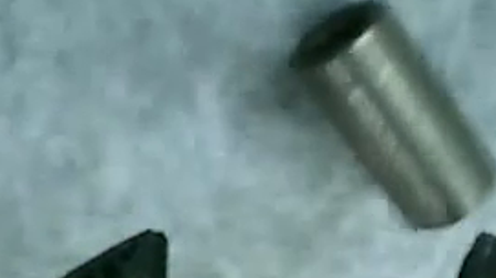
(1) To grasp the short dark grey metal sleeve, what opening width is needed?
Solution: Approx. 1.7cm.
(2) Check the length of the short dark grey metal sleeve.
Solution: Approx. 3.8cm.
